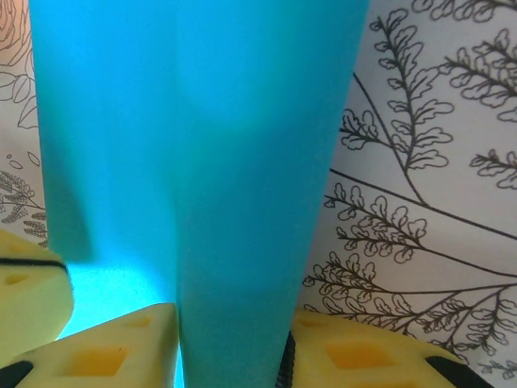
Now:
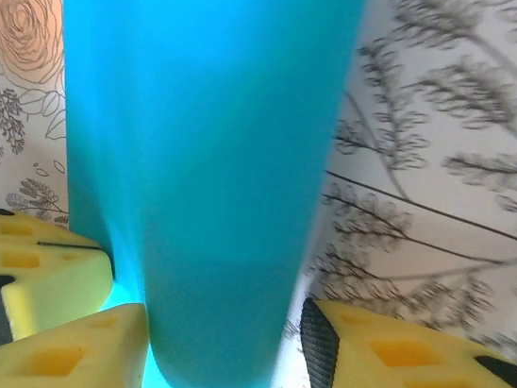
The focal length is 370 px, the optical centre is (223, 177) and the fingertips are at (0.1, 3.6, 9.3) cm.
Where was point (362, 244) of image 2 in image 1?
[370, 253]
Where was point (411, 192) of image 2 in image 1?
[429, 195]
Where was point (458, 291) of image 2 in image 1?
[481, 309]
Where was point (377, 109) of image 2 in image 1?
[392, 96]
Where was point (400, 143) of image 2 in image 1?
[418, 138]
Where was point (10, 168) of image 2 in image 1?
out of view
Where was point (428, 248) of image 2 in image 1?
[447, 260]
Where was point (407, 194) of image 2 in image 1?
[423, 197]
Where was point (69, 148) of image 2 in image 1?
[42, 139]
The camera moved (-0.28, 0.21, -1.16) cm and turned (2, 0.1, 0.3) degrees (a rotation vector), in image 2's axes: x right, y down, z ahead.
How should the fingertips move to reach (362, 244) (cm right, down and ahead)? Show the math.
Same point in image 1: (370, 253)
Lens distortion: small
With the camera's turn undone = (370, 253) rotated by (-2, -0.1, -0.3) degrees = (371, 266)
Parallax in y = 266 - 244 = 22 px
Pixels from centre = 266 - 177 = 89 px
Depth = (focal length × move down - pixels from centre × move ahead) / parallax = (370 × 0.21 - 89 × (-1.16)) / 22 = (77.7 - (-103.24)) / 22 = 180.94 / 22 = 8.2 cm
Right of the camera = (x - centre x) × depth / focal length = (362 - 223) × 8.2 / 370 = 3.1 cm
Down from the camera = (y - centre y) × depth / focal length = (244 - 177) × 8.2 / 370 = 1.5 cm
Offset = (right, down, depth) - fingertips = (3.1, 1.5, 8.2) - (0.1, 3.6, 9.3) = (3.0, -2.1, -1.1) cm
Between the fingers? no
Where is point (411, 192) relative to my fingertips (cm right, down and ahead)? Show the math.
Same point in image 1: (429, 195)
Lens distortion: small
With the camera's turn undone = (429, 195) rotated by (-2, -0.1, -0.3) degrees = (429, 207)
Parallax in x = 429 - 411 = 18 px
Pixels from centre = 429 - 223 = 206 px
Depth = (focal length × move right - pixels from centre × move ahead) / parallax = (370 × (-0.28) - 206 × (-1.16)) / 18 = (-103.6 - (-238.96)) / 18 = 135.36 / 18 = 7.5 cm
Right of the camera = (x - centre x) × depth / focal length = (411 - 223) × 7.5 / 370 = 3.8 cm
Down from the camera = (y - centre y) × depth / focal length = (192 - 177) × 7.5 / 370 = 0.3 cm
Offset = (right, down, depth) - fingertips = (3.8, 0.3, 7.5) - (0.1, 3.6, 9.3) = (3.7, -3.3, -1.8) cm
Between the fingers? no
